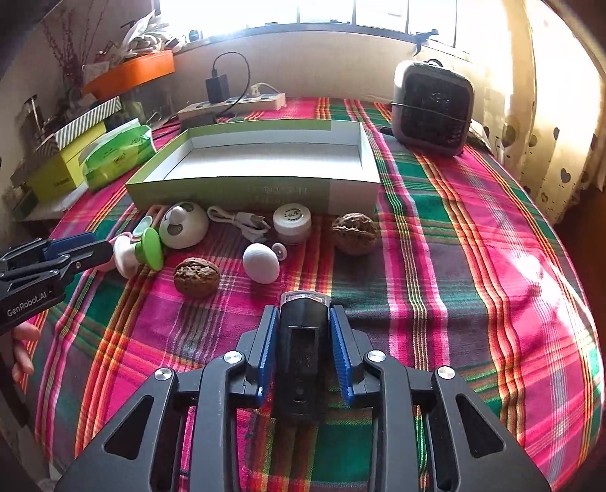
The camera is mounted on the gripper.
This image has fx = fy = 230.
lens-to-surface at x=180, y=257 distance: 165 mm
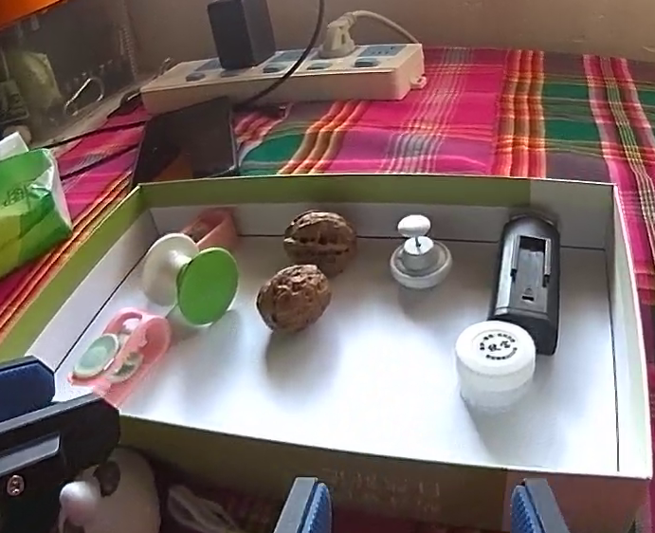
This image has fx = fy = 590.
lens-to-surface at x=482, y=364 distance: 182 mm
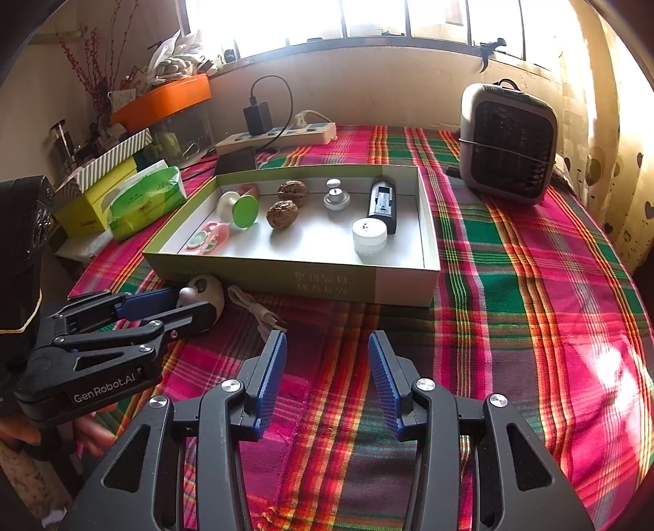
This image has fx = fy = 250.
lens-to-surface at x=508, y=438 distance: 46 mm
